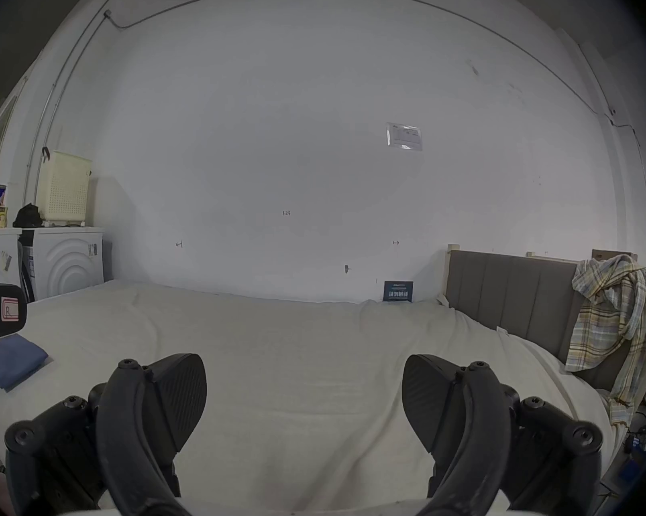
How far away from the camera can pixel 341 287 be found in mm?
1246

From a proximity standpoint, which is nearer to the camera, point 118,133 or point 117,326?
point 117,326

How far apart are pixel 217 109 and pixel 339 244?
113.8 cm

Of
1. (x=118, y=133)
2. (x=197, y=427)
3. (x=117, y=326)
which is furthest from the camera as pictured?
(x=118, y=133)

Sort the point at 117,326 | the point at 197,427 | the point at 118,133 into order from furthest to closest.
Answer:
the point at 118,133 → the point at 117,326 → the point at 197,427

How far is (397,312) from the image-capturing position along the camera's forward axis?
3.364 ft

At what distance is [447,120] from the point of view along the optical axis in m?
1.199

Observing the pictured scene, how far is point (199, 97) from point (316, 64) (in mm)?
808

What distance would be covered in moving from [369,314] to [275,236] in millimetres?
633

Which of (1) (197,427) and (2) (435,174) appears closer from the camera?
(1) (197,427)

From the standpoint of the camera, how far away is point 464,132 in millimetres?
1210

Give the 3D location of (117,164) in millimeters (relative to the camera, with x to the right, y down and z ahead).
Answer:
(-1498, -690, 1110)

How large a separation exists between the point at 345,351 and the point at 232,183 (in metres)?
1.057

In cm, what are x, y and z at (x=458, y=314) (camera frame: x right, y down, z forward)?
(62.4, 25.9, 91.4)

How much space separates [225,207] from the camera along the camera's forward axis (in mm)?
1184

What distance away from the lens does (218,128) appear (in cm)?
114.0

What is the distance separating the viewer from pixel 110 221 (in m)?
1.145

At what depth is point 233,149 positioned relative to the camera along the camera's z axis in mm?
1158

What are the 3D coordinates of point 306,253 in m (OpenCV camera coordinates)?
(-0.088, -0.024, 1.223)

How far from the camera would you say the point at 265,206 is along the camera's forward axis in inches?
47.01

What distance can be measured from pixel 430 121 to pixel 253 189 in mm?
1194

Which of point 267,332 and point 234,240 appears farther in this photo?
point 234,240

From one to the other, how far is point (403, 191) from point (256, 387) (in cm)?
119.5
